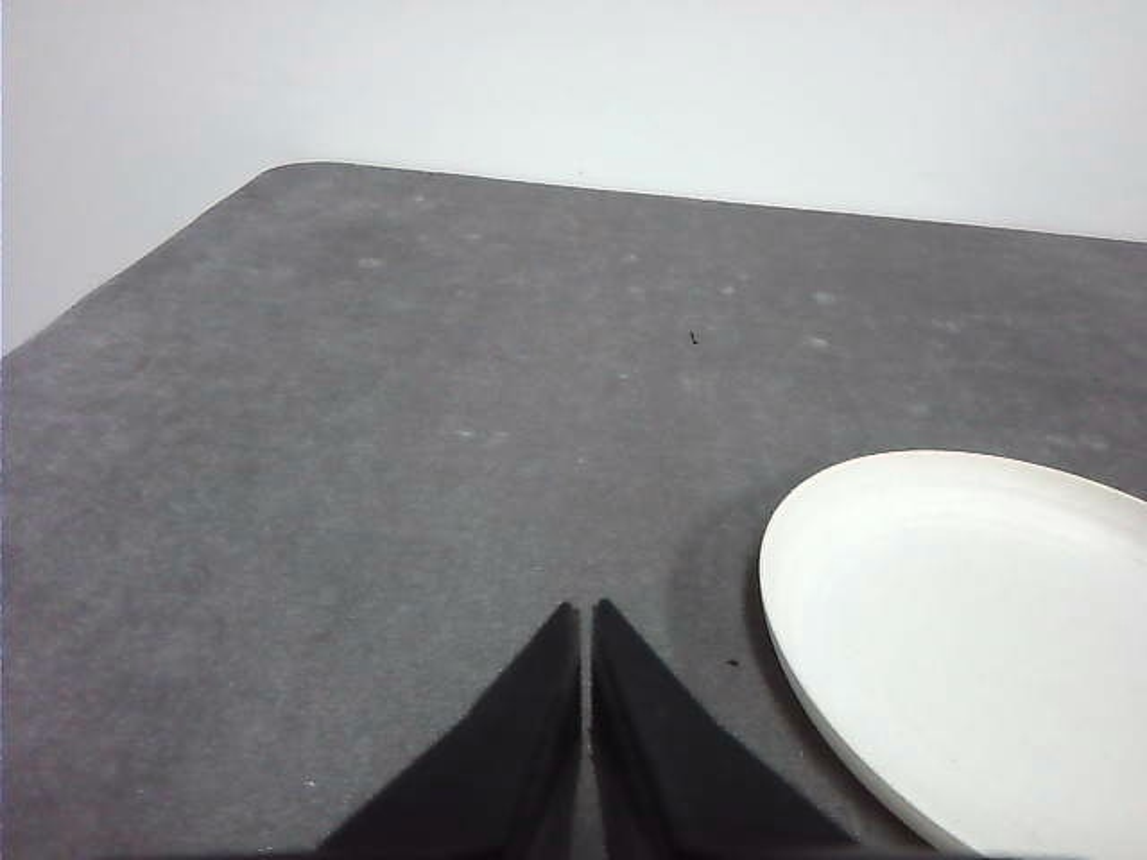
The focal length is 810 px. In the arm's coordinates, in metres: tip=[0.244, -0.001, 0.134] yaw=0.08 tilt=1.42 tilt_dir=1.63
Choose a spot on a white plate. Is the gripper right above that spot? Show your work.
White plate: at (954, 595)
Going straight down, the gripper lands: below the image
Offset right in the image ~ 0.149 m
Offset up in the image ~ 0.150 m
Image right, in the arm's axes = (cos(yaw), sin(yaw)) = (cos(0.08), sin(0.08)) = (0.997, 0.080)
Image up, in the arm's axes = (-sin(yaw), cos(yaw)) = (-0.080, 0.997)
Move = offset right * image right + offset up * image up = 0.149 * (0.997, 0.080) + 0.150 * (-0.080, 0.997) = (0.137, 0.161) m
New position = tip + move = (0.244, -0.001) + (0.137, 0.161) = (0.381, 0.160) m
Distance to move = sqrt(0.137**2 + 0.161**2) = 0.211 m
Lined up (within 0.02 m)? 0.211 >= 0.02, so no
